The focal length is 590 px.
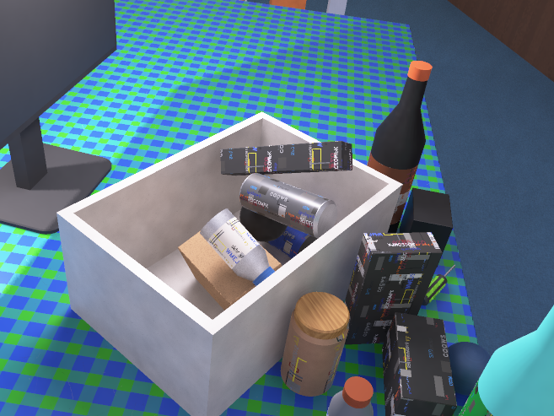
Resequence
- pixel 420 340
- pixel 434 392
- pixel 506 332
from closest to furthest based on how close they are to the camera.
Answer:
pixel 434 392
pixel 420 340
pixel 506 332

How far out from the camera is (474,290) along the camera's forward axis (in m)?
2.07

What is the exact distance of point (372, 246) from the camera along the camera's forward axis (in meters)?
0.72

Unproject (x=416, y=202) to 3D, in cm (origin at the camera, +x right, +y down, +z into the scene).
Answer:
(22.0, -0.8, 94.3)

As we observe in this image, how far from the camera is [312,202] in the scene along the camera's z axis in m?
0.76

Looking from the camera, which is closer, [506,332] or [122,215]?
[122,215]

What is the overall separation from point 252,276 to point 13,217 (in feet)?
1.43

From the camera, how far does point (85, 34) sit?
1.02m

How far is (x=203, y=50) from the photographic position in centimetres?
150.9

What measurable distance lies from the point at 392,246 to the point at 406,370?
146 mm

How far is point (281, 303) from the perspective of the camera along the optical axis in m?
0.69

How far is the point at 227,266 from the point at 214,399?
17.7 centimetres

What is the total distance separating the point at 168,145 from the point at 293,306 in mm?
539

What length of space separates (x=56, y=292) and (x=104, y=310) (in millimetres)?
130

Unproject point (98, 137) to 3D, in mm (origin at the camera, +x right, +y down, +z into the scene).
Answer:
(-348, -138, 1141)

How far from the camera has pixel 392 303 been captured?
770mm

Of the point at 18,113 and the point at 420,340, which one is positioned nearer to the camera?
the point at 420,340

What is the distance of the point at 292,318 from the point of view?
695mm

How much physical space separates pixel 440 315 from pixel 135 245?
1.498 feet

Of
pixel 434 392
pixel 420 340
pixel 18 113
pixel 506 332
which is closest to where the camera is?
pixel 434 392

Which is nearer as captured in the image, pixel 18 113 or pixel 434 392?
pixel 434 392

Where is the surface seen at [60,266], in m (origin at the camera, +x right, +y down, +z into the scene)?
(-0.320, 0.086, 0.861)

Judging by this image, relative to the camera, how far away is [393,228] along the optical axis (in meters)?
0.98
